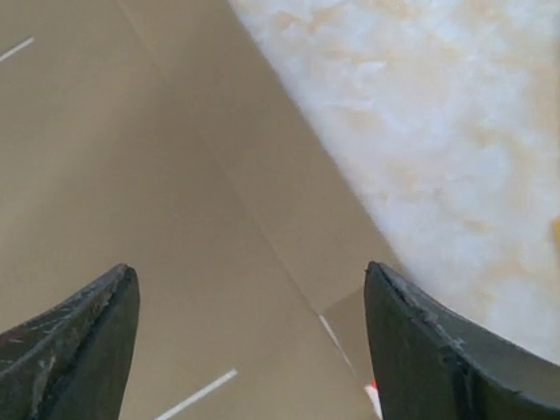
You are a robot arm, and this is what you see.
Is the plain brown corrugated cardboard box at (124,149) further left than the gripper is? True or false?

true

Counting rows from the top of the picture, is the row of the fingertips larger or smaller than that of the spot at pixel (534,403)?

smaller

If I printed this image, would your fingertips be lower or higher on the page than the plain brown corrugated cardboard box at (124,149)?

lower

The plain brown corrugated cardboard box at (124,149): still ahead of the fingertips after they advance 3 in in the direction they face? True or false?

true

